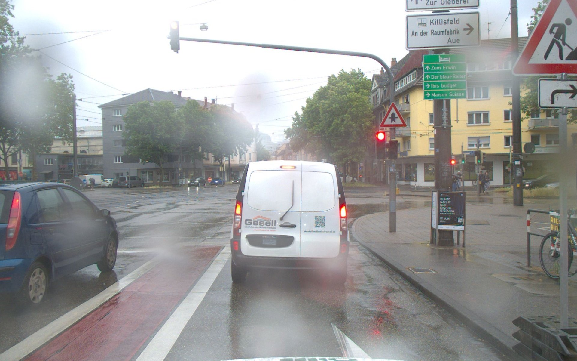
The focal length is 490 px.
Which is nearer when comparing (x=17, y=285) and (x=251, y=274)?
(x=17, y=285)

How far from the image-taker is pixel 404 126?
1478 centimetres

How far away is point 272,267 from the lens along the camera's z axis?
6.77 meters

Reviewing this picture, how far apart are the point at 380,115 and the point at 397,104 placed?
0.59 meters

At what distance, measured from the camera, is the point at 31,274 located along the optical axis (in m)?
5.49

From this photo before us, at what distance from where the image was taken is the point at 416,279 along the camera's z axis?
7.26m

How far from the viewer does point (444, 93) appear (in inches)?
452

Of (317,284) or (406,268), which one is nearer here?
(317,284)

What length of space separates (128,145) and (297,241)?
249ft

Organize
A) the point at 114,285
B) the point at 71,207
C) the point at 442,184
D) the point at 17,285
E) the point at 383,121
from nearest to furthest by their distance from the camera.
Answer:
the point at 17,285
the point at 71,207
the point at 114,285
the point at 442,184
the point at 383,121

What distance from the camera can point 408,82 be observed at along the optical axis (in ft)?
38.6

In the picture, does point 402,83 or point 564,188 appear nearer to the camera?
point 402,83

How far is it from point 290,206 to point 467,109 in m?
6.58

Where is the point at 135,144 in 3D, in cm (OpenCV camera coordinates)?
(-2478, -498, 7646)

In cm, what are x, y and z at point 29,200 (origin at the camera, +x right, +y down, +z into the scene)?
(-305, 25, 561)

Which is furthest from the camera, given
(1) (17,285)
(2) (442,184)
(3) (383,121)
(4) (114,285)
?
(3) (383,121)

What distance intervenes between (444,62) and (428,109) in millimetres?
1110

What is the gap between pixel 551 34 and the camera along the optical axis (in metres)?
3.78

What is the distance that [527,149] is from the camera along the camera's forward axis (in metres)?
54.5

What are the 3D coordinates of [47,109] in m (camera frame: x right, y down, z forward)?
(-36.44, -9.70, 72.08)

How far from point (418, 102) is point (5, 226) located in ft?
30.2

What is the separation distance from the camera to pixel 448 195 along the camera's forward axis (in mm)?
11606

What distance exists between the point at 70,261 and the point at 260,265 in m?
2.42
